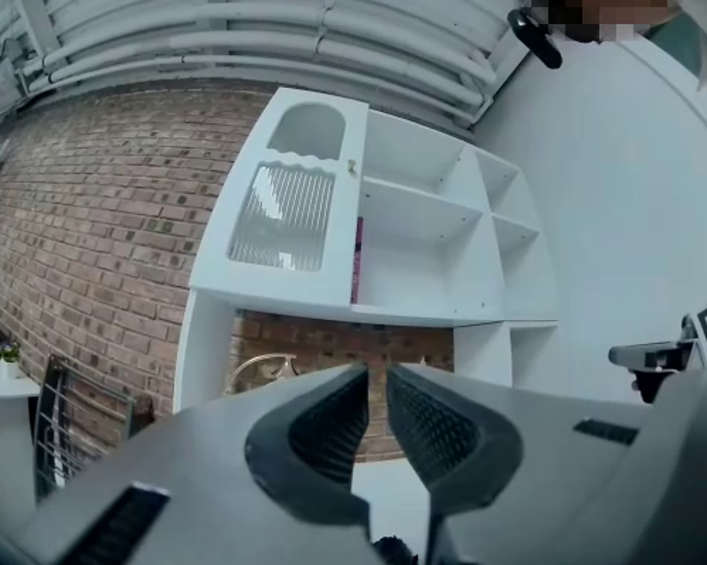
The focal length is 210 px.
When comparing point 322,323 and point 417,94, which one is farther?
point 417,94

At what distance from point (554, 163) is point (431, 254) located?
78.2 cm

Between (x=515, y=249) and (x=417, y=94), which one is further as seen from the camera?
(x=417, y=94)

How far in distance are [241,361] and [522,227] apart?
1.030 metres

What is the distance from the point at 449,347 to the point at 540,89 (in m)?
1.451

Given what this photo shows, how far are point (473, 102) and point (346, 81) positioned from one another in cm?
79.8

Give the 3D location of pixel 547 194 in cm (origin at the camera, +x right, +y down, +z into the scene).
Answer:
(90.2, -39.1, 70.9)

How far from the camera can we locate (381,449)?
640 mm

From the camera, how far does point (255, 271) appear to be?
38.5 centimetres

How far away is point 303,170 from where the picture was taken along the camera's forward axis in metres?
0.461

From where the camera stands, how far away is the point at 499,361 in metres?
0.480

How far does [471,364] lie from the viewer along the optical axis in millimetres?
587

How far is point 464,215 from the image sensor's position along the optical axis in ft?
1.939

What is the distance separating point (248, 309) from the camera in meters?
0.664

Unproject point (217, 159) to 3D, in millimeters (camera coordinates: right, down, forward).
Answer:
(-608, -515, 768)

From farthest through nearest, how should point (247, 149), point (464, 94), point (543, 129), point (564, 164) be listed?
point (464, 94), point (543, 129), point (564, 164), point (247, 149)

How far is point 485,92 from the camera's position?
0.866m

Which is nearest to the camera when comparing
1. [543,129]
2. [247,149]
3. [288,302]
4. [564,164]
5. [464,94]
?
[288,302]

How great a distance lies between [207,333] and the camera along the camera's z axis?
42.4 cm

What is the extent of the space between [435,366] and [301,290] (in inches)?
24.21

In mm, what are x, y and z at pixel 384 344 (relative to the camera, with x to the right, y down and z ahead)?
(106, 219, 734)

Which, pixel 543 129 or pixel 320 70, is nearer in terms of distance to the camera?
pixel 543 129

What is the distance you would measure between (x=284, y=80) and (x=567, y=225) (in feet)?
5.676
